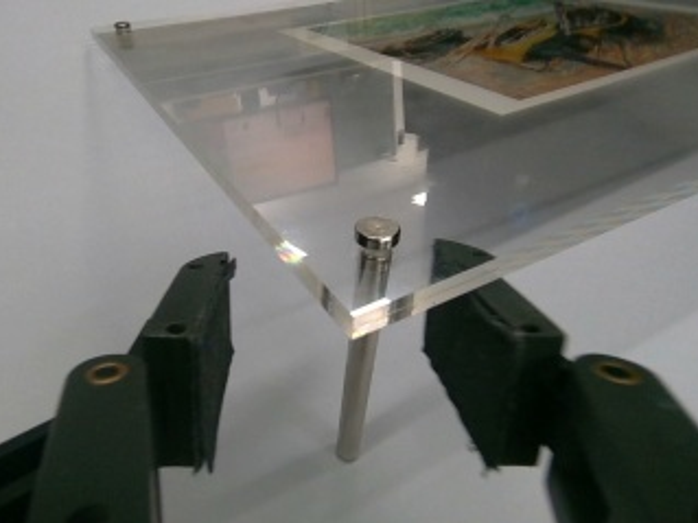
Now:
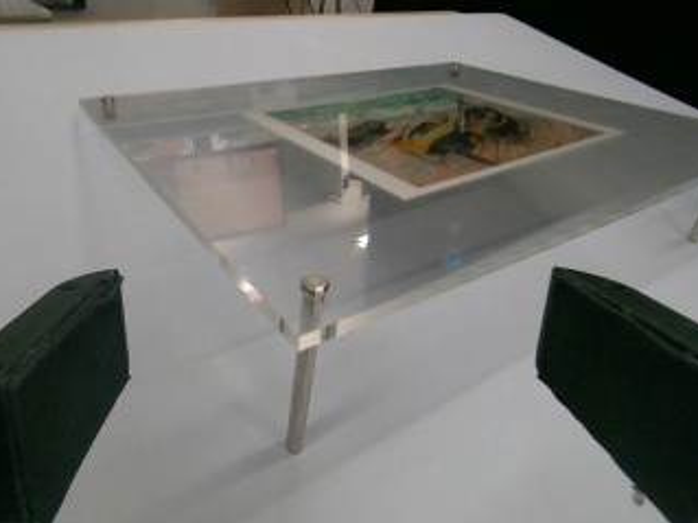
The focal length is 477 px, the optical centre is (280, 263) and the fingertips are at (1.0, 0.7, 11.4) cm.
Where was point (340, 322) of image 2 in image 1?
[417, 294]
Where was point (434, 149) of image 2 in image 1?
[533, 56]
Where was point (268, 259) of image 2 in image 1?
[314, 221]
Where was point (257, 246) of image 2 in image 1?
[302, 207]
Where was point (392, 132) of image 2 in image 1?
[473, 40]
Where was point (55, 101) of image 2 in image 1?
[64, 31]
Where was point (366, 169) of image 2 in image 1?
[441, 81]
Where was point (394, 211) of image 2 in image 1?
[479, 142]
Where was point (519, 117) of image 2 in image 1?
[645, 14]
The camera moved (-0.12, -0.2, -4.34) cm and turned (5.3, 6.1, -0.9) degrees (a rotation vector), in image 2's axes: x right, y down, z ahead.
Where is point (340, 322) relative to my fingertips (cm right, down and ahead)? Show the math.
In image 1: (417, 294)
Lens distortion: small
Corrected for the turn = (417, 294) rotated by (-5.3, -6.1, 0.9) degrees = (364, 339)
Disparity in x = 364 - 340 = 24 px
Pixels from centre = 364 - 280 = 84 px
Depth = (focal length * move right - pixels from centre * move ahead) / disparity = (477 * (-0.12) - 84 * (-4.34)) / 24 = (-57.24 - (-364.56)) / 24 = 307.32 / 24 = 12.8 cm
Right of the camera = (x - centre x) * depth / focal length = (340 - 280) * 12.8 / 477 = 1.6 cm
Down from the camera = (y - centre y) * depth / focal length = (322 - 263) * 12.8 / 477 = 1.6 cm
Offset = (right, down, depth) - fingertips = (1.6, 1.6, 12.8) - (1.0, 0.7, 11.4) = (0.6, 0.9, 1.4) cm
Between the fingers? maybe
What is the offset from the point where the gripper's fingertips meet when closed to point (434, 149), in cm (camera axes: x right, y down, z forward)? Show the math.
In image 1: (533, 56)
Lens distortion: small
Corrected for the turn = (533, 56) rotated by (-5.3, -6.1, 0.9) degrees = (467, 118)
Disparity in x = 467 - 434 = 33 px
Pixels from centre = 467 - 280 = 187 px
Depth = (focal length * move right - pixels from centre * move ahead) / disparity = (477 * (-0.12) - 187 * (-4.34)) / 33 = (-57.24 - (-811.58)) / 33 = 754.34 / 33 = 22.9 cm
Right of the camera = (x - centre x) * depth / focal length = (434 - 280) * 22.9 / 477 = 7.4 cm
Down from the camera = (y - centre y) * depth / focal length = (149 - 263) * 22.9 / 477 = -5.5 cm
Offset = (right, down, depth) - fingertips = (7.4, -5.5, 22.9) - (1.0, 0.7, 11.4) = (6.4, -6.2, 11.5) cm
Between the fingers? no
